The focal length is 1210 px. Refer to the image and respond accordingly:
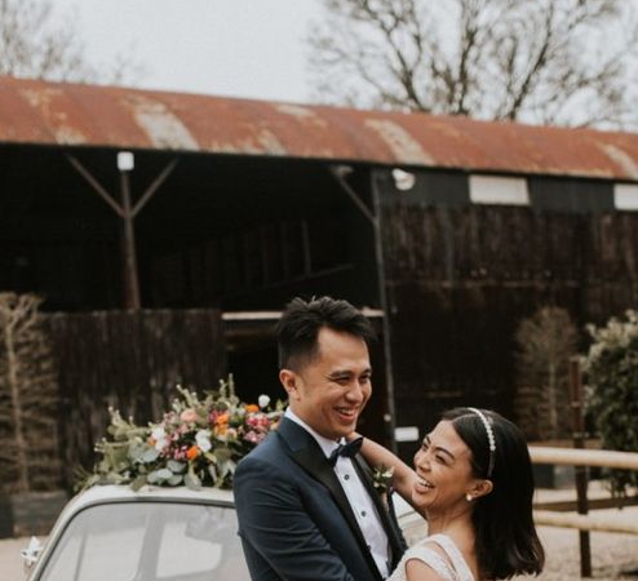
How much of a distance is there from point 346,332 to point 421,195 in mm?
19910

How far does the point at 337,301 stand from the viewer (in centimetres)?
286

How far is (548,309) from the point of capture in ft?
77.8

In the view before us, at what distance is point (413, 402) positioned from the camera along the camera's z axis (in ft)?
71.8

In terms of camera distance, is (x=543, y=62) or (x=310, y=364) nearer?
(x=310, y=364)

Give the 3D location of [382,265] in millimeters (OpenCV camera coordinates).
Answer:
(1159, -457, 22100)

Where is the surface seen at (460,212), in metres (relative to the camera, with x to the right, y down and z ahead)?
(2.66, -1.47, 22.97)

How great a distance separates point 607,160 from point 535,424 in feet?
19.0

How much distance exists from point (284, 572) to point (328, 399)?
40 cm

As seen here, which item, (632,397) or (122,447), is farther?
(632,397)

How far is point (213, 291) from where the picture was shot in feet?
93.0

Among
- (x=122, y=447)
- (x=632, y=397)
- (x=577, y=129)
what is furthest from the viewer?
(x=577, y=129)

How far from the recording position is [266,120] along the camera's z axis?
2128 centimetres

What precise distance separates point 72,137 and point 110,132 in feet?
2.37

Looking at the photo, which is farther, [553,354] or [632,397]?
[553,354]

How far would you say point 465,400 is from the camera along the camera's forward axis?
22.8 meters

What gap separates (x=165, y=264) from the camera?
97.4 ft

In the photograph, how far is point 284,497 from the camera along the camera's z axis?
266 cm

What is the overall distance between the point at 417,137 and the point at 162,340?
23.5 ft

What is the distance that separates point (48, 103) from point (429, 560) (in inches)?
692

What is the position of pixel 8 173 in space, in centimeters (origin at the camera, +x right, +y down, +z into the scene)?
(-610, -230, 2370)

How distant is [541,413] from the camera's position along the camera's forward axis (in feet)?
76.8

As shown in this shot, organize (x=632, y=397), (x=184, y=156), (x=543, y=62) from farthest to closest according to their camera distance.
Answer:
1. (x=543, y=62)
2. (x=184, y=156)
3. (x=632, y=397)
